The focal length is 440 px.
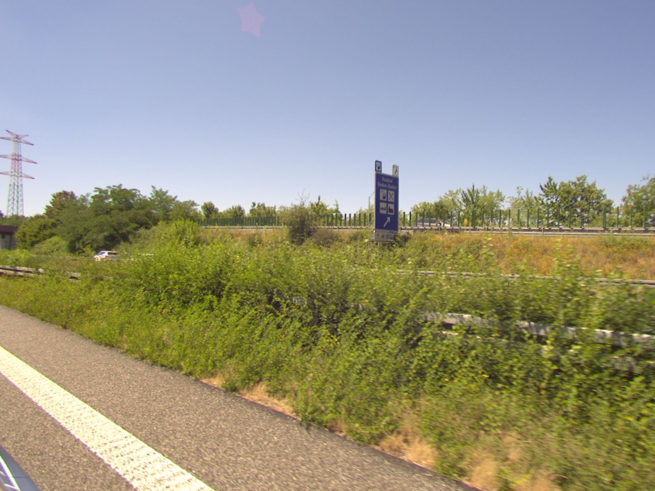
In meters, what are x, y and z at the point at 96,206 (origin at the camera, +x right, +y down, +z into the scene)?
(-37.63, -6.20, 73.64)

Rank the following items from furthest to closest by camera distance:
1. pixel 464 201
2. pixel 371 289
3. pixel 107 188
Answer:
pixel 107 188, pixel 464 201, pixel 371 289

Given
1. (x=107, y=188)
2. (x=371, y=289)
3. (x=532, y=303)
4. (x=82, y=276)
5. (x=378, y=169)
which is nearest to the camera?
(x=532, y=303)

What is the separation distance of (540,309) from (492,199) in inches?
1498

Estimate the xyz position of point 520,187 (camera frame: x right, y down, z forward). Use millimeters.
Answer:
(17698, -5207, 39392)

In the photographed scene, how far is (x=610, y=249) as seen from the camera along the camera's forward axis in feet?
74.9

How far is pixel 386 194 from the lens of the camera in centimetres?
3368

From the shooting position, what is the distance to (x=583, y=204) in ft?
107

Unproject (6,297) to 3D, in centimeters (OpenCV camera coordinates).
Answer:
(-871, 138, 1239)

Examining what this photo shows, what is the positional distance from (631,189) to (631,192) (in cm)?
63

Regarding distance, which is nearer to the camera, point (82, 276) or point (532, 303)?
point (532, 303)

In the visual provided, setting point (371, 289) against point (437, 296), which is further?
point (371, 289)

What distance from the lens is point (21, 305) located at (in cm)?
1088

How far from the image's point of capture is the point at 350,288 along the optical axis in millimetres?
5477

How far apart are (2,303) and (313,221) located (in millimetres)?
32978

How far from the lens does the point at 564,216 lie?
33994mm

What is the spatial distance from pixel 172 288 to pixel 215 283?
1.55 meters

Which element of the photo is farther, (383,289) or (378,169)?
(378,169)

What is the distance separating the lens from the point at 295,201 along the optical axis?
145 ft

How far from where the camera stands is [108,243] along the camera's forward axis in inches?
2723

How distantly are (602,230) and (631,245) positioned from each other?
303 cm

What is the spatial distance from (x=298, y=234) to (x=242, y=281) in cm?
3730

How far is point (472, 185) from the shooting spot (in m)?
41.1
